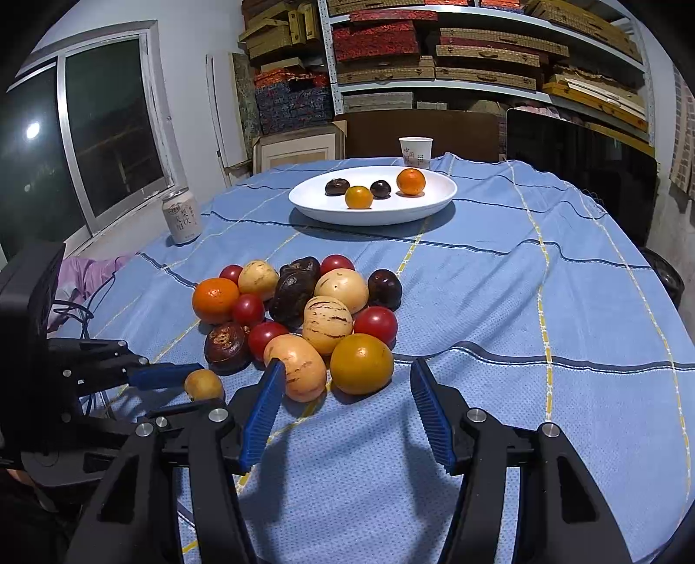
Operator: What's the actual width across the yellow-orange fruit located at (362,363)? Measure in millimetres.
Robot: roughly 36 millimetres
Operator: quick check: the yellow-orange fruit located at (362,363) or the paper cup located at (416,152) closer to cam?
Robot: the yellow-orange fruit
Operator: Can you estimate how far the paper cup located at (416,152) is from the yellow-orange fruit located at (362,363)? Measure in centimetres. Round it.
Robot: roughly 50 centimetres
